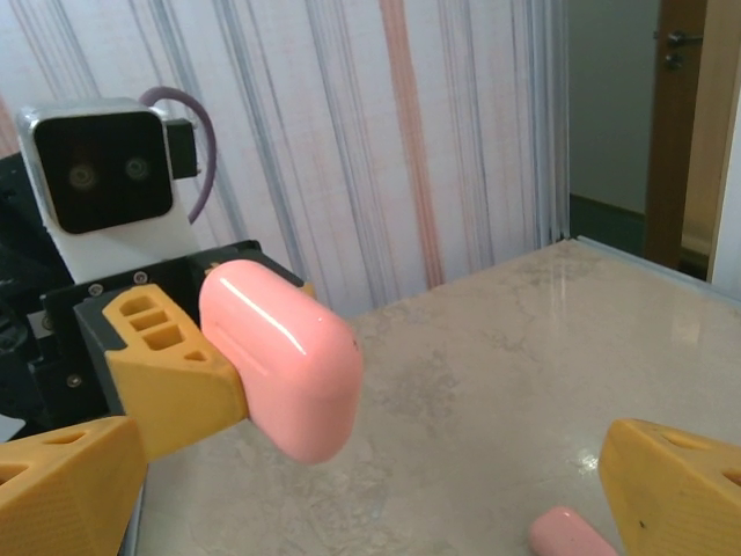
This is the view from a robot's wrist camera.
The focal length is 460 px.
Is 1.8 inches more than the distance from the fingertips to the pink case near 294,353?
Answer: yes
